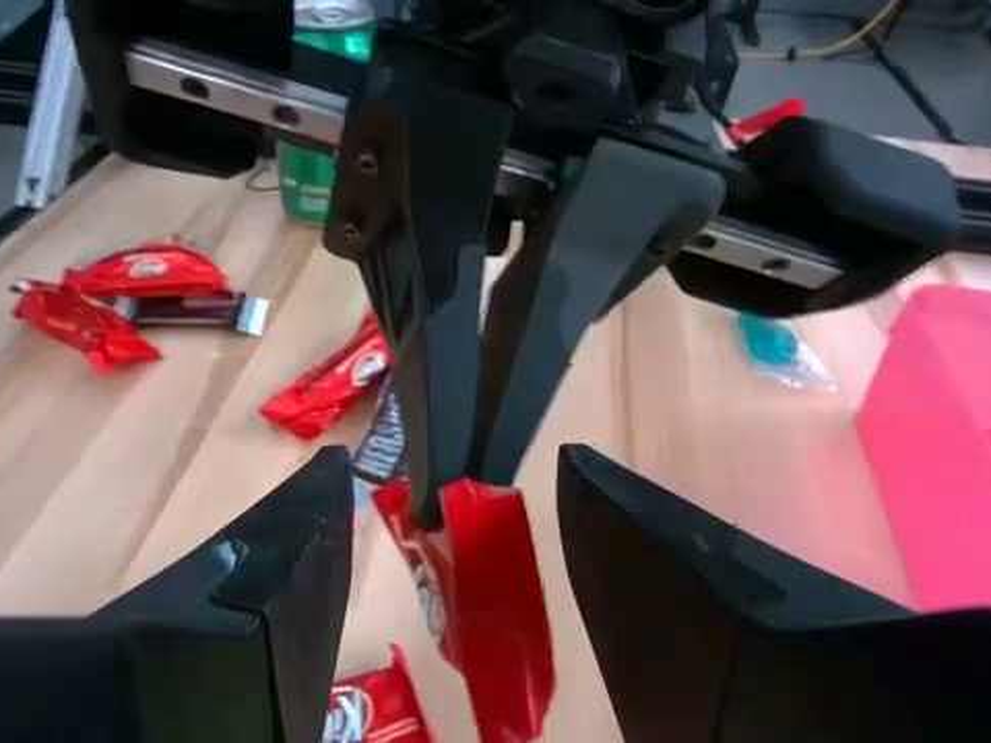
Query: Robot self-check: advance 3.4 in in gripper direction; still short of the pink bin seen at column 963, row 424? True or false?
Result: True.
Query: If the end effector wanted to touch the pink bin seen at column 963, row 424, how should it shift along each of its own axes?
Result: 7.3 in to the right, then 1.8 in down, then 4.7 in forward.
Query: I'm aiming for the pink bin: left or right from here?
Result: Right.
